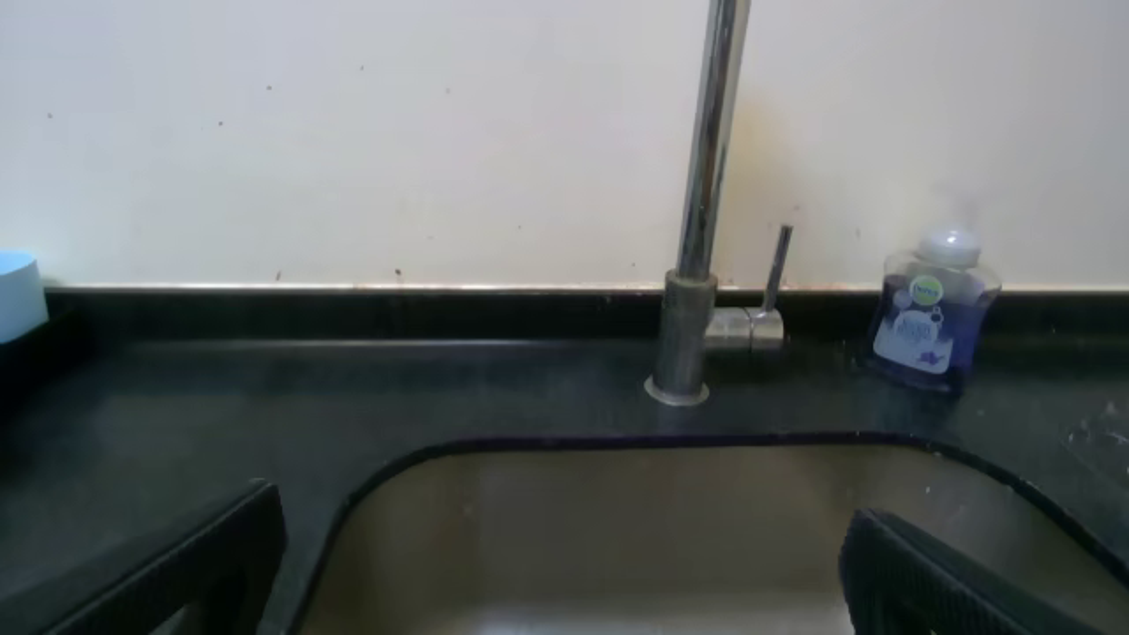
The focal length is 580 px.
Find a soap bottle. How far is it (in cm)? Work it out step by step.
Location: (939, 284)
Endpoints: (906, 383), (957, 231)
Size in the image = √((957 - 906)² + (383 - 231)²) = 160 px
True size ≈ 10.8 cm
Distance from the camera = focal length × true size / size in the image = 580 × 10.8 / 160 = 39.1 cm
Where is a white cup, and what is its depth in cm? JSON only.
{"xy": [22, 284], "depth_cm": 36.9}
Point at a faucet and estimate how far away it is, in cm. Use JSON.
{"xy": [699, 328], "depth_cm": 36.0}
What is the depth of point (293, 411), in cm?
35.5
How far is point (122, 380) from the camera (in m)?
0.385
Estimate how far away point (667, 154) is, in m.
0.402
